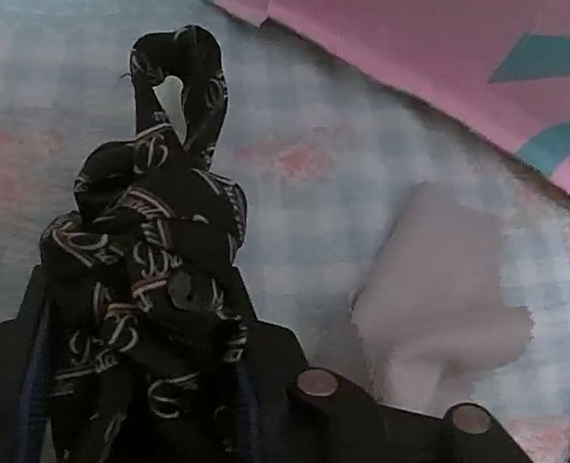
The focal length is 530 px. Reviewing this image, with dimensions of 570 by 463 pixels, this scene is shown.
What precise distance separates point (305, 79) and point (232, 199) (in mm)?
75

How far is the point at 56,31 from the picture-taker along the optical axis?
0.156 meters

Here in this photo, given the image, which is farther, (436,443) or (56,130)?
(56,130)

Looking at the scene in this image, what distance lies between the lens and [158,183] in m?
0.108

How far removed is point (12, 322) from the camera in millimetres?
84

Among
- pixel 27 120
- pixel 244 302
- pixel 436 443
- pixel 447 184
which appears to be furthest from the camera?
pixel 447 184

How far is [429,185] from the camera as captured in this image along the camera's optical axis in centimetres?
16.6

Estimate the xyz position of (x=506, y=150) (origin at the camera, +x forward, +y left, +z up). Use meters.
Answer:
(0.172, -0.079, 0.025)

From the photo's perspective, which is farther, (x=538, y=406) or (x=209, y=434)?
(x=538, y=406)

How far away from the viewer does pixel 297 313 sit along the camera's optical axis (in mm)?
140

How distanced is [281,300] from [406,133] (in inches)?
2.87

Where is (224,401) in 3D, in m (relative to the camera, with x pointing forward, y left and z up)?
(0.088, 0.009, -0.030)

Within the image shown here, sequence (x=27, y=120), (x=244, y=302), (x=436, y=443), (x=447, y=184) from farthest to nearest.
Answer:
(x=447, y=184) → (x=27, y=120) → (x=244, y=302) → (x=436, y=443)

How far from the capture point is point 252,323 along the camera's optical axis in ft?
0.322

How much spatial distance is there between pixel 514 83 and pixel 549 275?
6.3 centimetres

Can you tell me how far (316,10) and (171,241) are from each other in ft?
0.323

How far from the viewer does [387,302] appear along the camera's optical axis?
144mm

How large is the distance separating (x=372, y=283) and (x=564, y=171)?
87mm

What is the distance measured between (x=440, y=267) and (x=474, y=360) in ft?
0.100

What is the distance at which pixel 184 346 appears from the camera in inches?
3.51

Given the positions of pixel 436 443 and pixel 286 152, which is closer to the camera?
pixel 436 443

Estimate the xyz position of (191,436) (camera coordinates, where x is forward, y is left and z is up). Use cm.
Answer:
(8.4, 1.4, -3.5)

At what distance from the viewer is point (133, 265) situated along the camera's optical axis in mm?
94
